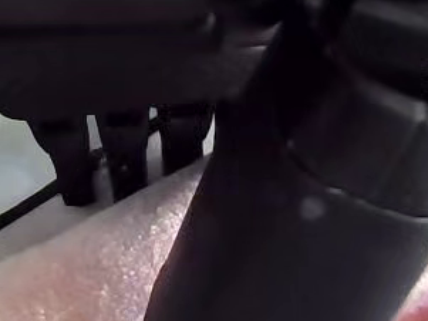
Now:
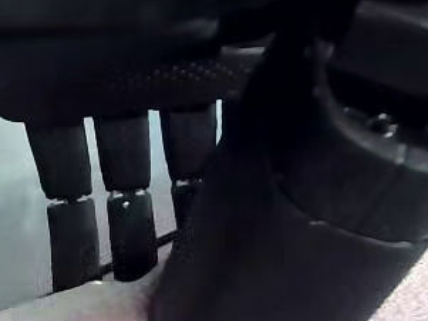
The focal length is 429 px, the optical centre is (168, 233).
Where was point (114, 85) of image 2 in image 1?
on the gripper
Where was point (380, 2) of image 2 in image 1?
on the gripper
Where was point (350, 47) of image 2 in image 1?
on the gripper
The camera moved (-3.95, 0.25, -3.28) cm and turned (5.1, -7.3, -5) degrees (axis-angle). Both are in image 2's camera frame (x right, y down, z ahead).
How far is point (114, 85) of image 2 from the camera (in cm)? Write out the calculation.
Same point in image 1: it moves with the camera, so can't triangulate
Estimated depth ≈ 7.5 cm
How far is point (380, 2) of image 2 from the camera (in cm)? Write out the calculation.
Same point in image 1: it moves with the camera, so can't triangulate
Estimated depth ≈ 4.8 cm
